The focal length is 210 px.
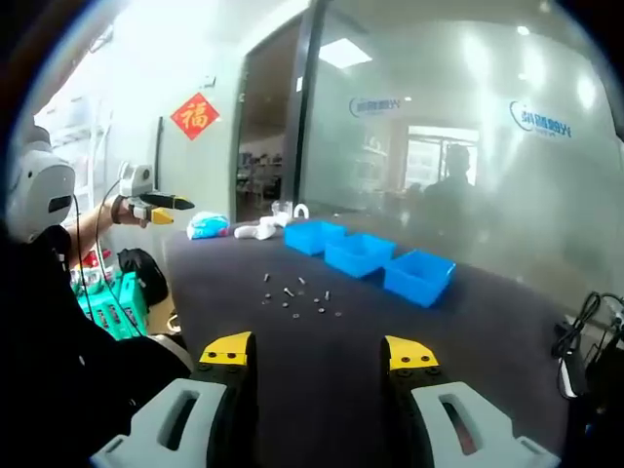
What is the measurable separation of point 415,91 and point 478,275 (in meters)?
0.65

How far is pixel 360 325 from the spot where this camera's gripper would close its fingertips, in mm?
190

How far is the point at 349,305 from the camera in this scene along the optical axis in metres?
0.34

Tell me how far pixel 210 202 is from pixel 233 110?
854 mm

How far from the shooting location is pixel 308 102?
0.90m

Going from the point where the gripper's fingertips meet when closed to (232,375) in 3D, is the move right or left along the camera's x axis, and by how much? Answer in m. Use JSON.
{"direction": "left", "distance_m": 0.047}

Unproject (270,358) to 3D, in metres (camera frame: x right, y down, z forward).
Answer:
(-0.066, 0.145, 0.221)

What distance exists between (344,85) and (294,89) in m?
0.31

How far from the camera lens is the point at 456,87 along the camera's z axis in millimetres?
434

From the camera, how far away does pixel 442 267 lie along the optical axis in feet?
1.41

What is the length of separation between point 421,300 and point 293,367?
25.9cm

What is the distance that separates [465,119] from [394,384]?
2.398 feet

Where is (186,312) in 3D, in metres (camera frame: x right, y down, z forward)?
(-0.224, 0.117, 0.270)

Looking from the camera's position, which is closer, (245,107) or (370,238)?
(370,238)

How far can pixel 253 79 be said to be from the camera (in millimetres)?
1300

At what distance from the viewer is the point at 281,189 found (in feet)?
3.58

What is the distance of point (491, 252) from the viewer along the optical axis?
49.1 centimetres

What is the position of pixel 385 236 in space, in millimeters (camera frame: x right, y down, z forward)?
(238, -18, 771)

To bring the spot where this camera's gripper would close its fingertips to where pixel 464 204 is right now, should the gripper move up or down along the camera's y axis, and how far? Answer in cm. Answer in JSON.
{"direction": "up", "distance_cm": 17.1}

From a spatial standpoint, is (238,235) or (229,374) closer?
(229,374)

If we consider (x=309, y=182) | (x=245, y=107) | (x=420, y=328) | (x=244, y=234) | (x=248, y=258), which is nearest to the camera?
(x=420, y=328)

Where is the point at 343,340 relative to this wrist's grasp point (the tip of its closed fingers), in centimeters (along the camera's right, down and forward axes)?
(1.7, 8.3, 13.5)

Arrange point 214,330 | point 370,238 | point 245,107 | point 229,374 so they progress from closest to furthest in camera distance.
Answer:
point 229,374
point 214,330
point 370,238
point 245,107

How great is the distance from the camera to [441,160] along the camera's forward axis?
560 mm

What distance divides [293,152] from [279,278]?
768mm

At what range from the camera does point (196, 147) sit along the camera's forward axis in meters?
1.37

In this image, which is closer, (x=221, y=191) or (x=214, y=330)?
(x=214, y=330)
